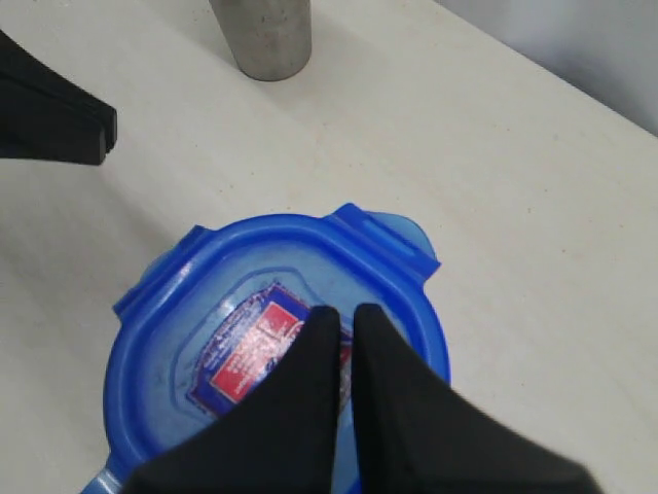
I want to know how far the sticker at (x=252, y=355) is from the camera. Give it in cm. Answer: It's roughly 12.6 cm from the lens.
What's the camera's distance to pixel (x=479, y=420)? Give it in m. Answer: It's 0.070 m away.
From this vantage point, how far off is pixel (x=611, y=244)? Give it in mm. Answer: It's 316 mm away.
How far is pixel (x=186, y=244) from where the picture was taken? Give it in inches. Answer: 5.6 in from the camera.
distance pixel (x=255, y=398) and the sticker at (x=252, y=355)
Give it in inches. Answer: My estimate is 2.0 in.
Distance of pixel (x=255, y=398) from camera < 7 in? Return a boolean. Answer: True
